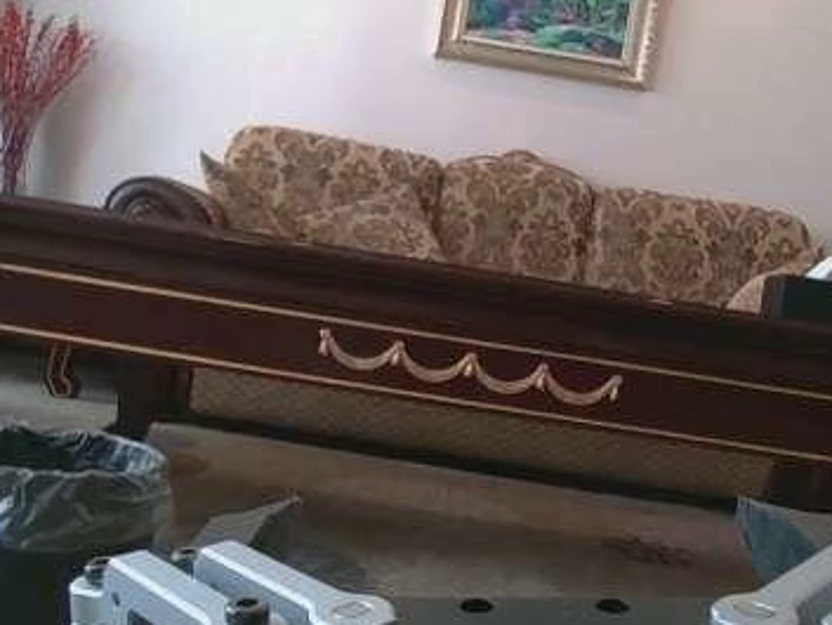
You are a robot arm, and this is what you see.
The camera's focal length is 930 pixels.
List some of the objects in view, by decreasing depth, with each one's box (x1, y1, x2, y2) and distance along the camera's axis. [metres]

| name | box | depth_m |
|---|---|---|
| patterned cushion | [438, 151, 594, 281] | 3.153 |
| patterned cushion | [224, 125, 441, 229] | 3.138 |
| patterned cushion | [585, 189, 811, 307] | 3.121 |
| patterned cushion | [295, 186, 443, 259] | 2.986 |
| patterned cushion | [726, 248, 823, 314] | 2.760 |
| patterned cushion | [200, 153, 292, 236] | 2.697 |

